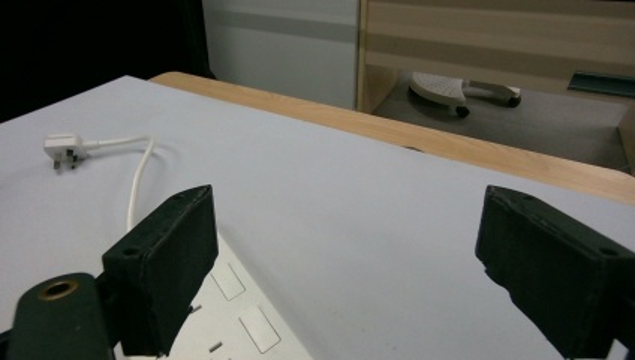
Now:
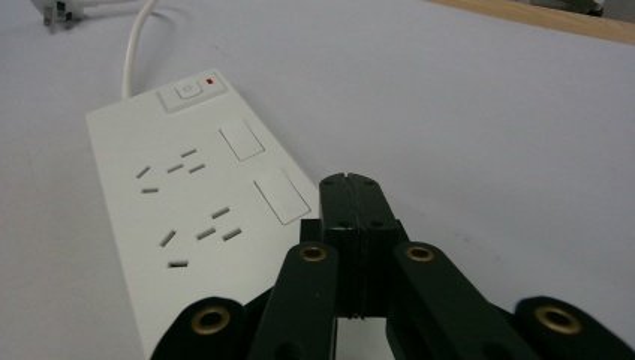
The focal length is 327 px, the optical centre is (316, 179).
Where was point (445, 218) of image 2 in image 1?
[380, 331]
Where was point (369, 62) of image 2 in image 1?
[322, 194]
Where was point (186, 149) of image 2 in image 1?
hidden
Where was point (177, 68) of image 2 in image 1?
hidden
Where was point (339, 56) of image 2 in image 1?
[299, 190]
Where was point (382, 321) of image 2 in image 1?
out of view
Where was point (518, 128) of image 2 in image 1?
[431, 249]
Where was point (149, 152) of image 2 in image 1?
hidden
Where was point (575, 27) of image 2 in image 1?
[475, 153]
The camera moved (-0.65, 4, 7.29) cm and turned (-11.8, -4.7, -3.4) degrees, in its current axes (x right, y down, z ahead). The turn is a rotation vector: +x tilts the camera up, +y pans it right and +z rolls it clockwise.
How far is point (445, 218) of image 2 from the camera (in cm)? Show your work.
Same point in image 1: (380, 331)
Lens distortion: small
With the camera's turn undone = (380, 331) rotated by (11.8, 4.7, 3.4) degrees = (396, 261)
Parallax in x = 396 - 445 = -49 px
Pixels from centre = 396 - 316 = 80 px
Depth = (focal length * move right - pixels from centre * move ahead) / parallax = (327 * (-0.65) - 80 * 7.29) / (-49) = (-212.55 - 583.2) / (-49) = -795.75 / (-49) = 16.2 cm
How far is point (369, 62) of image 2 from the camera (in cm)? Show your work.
Same point in image 1: (322, 194)
Lens distortion: small
With the camera's turn undone = (322, 194) rotated by (11.8, 4.7, 3.4) degrees = (350, 127)
Parallax in y = 127 - 62 = 65 px
Pixels from centre = 127 - 179 = -52 px
Depth = (focal length * move down - pixels from centre * move ahead) / parallax = (327 * 4 - (-52) * 7.29) / 65 = (1308 - (-379.08)) / 65 = 1687.08 / 65 = 26.0 cm
